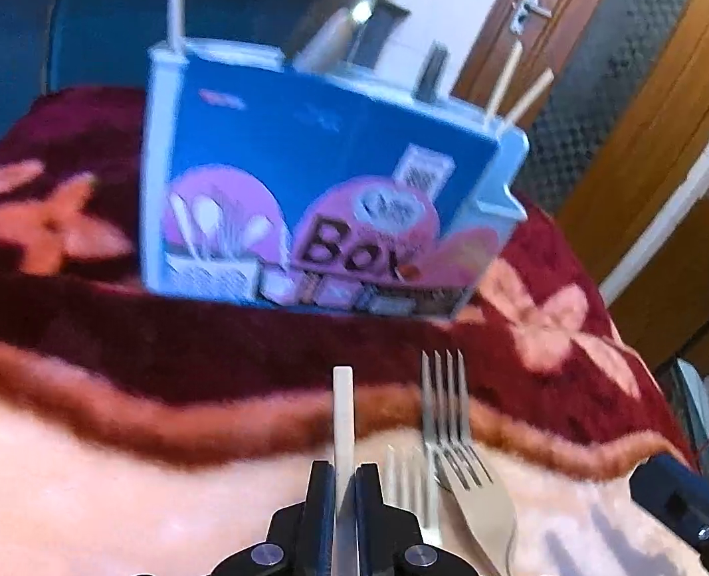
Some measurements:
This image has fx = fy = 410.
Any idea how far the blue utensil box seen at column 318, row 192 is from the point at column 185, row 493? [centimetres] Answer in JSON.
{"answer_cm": 12.1}
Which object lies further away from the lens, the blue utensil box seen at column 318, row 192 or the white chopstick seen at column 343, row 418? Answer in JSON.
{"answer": "blue utensil box"}
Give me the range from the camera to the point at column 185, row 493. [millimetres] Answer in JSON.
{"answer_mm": 118}
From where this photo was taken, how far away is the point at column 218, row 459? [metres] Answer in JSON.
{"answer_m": 0.131}
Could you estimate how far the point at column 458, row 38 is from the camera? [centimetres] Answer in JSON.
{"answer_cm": 123.3}
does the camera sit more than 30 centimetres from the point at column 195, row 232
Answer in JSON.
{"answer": false}
